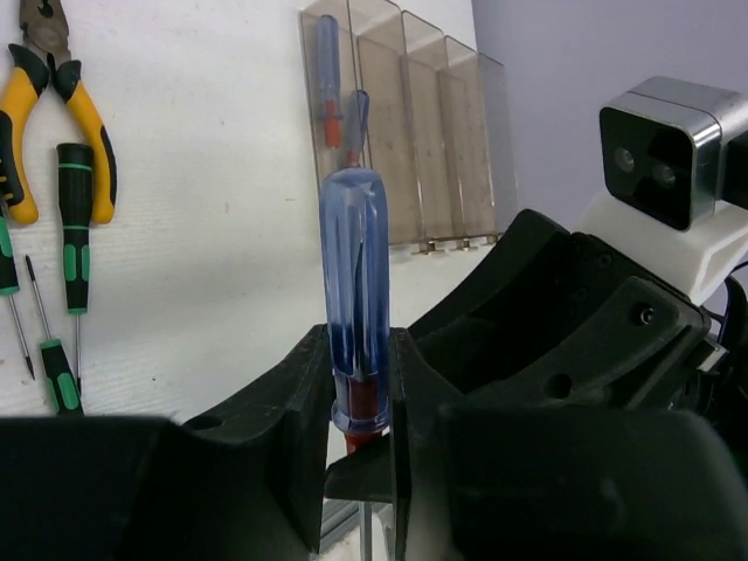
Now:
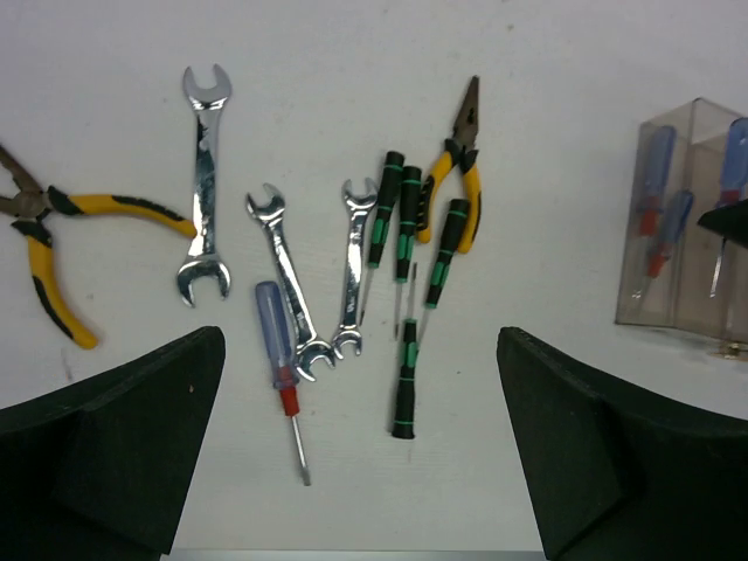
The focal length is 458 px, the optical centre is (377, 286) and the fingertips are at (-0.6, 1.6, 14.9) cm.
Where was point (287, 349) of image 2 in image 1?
out of view
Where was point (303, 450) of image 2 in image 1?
out of view
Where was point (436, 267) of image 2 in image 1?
[66, 253]
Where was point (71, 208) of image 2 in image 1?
out of view
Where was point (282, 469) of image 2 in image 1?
out of view
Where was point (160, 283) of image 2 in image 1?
out of view
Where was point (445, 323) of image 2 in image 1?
[112, 322]
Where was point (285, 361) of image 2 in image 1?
out of view
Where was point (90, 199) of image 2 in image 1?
out of view
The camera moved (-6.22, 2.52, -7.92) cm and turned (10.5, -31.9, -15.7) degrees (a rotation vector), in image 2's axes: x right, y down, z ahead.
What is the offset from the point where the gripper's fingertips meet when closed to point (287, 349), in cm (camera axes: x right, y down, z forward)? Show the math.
Match in image 1: out of view, so can't triangulate
Estimated depth: about 34.6 cm
Right of the camera = (x - centre x) * depth / focal length = (287 - 377) * 34.6 / 458 = -6.8 cm
Down from the camera = (y - centre y) * depth / focal length = (349 - 286) * 34.6 / 458 = 4.8 cm
From the fingertips = (right, down, depth) - fingertips = (-6.8, 4.8, 34.6) - (-0.6, 1.6, 14.9) = (-6.2, 3.2, 19.7) cm
Is that point where the fingertips would close? no
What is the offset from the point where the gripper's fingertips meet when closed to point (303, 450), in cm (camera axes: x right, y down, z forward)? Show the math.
Match in image 1: out of view, so can't triangulate
Estimated depth: about 35.6 cm
Right of the camera = (x - centre x) * depth / focal length = (303 - 377) * 35.6 / 458 = -5.8 cm
Down from the camera = (y - centre y) * depth / focal length = (450 - 286) * 35.6 / 458 = 12.7 cm
From the fingertips = (right, down, depth) - fingertips = (-5.8, 12.7, 35.6) - (-0.6, 1.6, 14.9) = (-5.2, 11.1, 20.7) cm
Is that point where the fingertips would close? no
